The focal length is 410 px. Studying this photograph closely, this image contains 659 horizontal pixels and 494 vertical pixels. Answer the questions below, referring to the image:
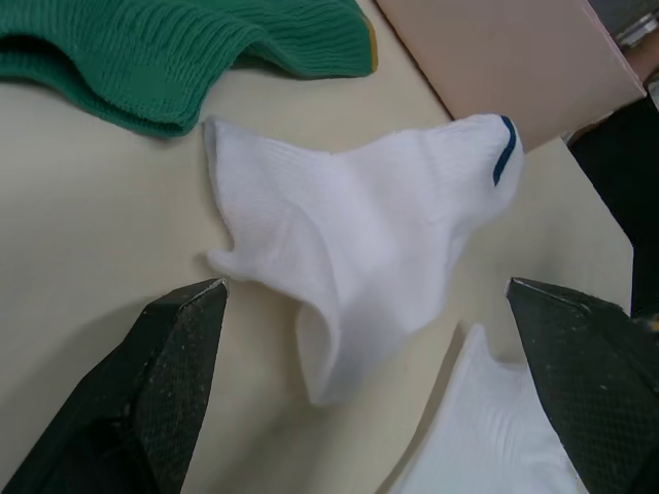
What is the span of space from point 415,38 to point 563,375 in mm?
265

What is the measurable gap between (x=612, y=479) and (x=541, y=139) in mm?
262

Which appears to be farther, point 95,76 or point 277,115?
point 277,115

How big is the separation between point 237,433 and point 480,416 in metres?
0.105

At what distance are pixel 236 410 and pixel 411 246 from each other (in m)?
0.094

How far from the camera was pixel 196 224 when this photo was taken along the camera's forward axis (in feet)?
0.375

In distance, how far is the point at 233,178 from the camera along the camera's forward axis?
0.123m

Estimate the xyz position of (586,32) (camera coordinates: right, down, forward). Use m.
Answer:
(0.143, -0.119, 0.227)

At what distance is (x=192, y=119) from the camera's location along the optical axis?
0.392 feet

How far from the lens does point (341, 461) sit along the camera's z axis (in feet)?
0.379

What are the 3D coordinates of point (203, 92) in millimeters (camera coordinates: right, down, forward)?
(-38, -45, 121)

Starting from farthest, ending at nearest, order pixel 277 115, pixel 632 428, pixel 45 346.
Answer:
pixel 277 115, pixel 45 346, pixel 632 428

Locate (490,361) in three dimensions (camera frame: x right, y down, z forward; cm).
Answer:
(7.2, 5.2, 18.3)

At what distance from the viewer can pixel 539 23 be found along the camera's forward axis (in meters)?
0.237

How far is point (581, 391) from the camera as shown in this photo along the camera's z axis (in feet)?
0.237

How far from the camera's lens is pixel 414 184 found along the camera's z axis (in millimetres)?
165

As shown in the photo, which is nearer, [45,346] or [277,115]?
[45,346]

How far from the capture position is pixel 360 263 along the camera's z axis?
0.145m

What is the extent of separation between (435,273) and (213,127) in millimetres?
101

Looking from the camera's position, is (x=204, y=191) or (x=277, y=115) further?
(x=277, y=115)

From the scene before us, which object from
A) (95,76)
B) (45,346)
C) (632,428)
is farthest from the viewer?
(95,76)

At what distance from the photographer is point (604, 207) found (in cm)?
52.6

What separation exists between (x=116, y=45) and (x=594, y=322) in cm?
12.7
